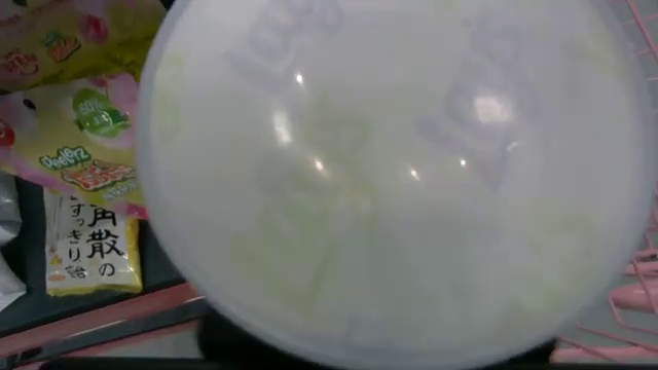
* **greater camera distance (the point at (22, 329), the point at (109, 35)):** the point at (22, 329)
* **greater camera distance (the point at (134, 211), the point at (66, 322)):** the point at (66, 322)
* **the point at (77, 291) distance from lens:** 40.0 cm
